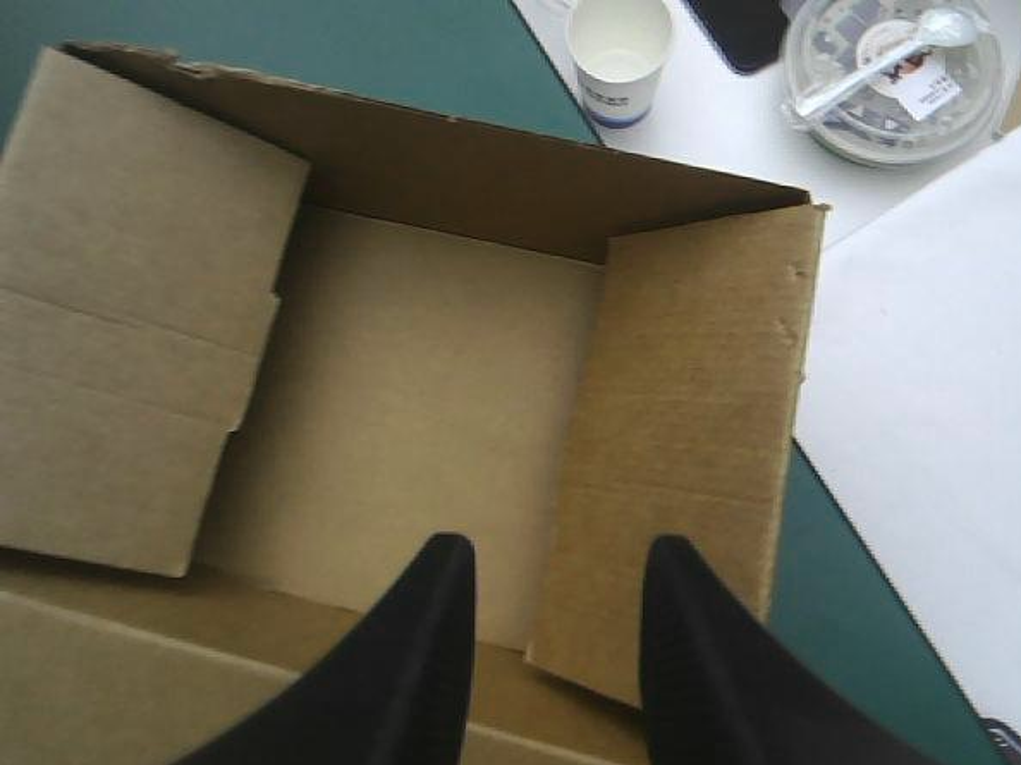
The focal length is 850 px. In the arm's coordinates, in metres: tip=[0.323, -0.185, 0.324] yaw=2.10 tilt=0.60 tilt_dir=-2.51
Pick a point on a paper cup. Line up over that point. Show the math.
Paper cup: pixel (621, 50)
Where the gripper would land: (581, 584)
Error right in the image ≈ 0.017 m
Error up in the image ≈ 0.305 m
Image right, in the arm's axes = (cos(yaw), sin(yaw)) = (cos(2.10), sin(2.10)) = (-0.505, 0.863)
Image up, in the arm's axes = (-sin(yaw), cos(yaw)) = (-0.863, -0.505)
Move = error right × image right + error up × image up = 0.017 × (-0.505, 0.863) + 0.305 × (-0.863, -0.505) = (-0.272, -0.139) m
Goal = tip + move = (0.323, -0.185) + (-0.272, -0.139) = (0.051, -0.324) m
Distance to move = √((-0.272)² + (-0.139)²) = 0.305 m
Lined up before the move (within 0.02 m)? 0.305 ≥ 0.02, so no
